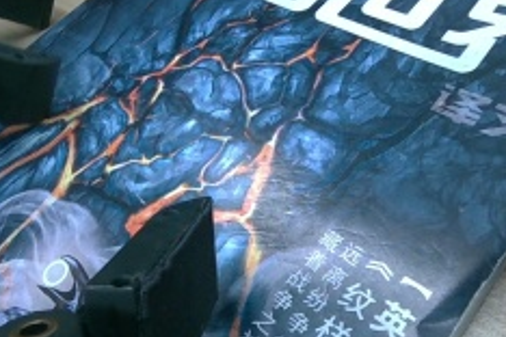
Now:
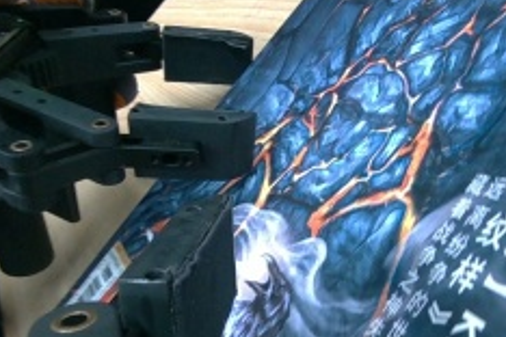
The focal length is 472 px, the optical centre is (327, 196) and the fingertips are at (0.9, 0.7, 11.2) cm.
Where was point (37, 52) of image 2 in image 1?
out of view
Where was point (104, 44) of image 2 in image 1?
out of view
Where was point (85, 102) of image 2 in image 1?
out of view
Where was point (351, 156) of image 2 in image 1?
[179, 158]
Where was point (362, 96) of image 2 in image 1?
[193, 90]
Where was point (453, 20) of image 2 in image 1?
[294, 38]
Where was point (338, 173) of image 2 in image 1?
[163, 175]
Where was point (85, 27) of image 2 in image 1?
out of view
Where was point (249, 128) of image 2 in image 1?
[51, 77]
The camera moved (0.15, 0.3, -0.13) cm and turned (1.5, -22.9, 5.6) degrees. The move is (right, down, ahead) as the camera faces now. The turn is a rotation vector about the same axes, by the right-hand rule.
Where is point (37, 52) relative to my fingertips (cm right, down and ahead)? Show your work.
Same point in image 1: out of view, so can't triangulate
Depth: about 18.3 cm
Right of the camera: about -11.4 cm
Down from the camera: about -5.6 cm
From the fingertips = (right, down, depth) - fingertips = (-11.4, -5.6, 18.3) - (0.9, 0.7, 11.2) = (-12.3, -6.3, 7.1) cm
Between the fingers? no
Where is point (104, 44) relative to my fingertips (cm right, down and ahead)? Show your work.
Same point in image 1: out of view, so can't triangulate
Depth: about 19.8 cm
Right of the camera = (x - centre x) * depth / focal length = (104 - 327) * 19.8 / 472 = -9.4 cm
Down from the camera = (y - centre y) * depth / focal length = (44 - 196) * 19.8 / 472 = -6.4 cm
From the fingertips = (right, down, depth) - fingertips = (-9.4, -6.4, 19.8) - (0.9, 0.7, 11.2) = (-10.3, -7.1, 8.6) cm
Between the fingers? no
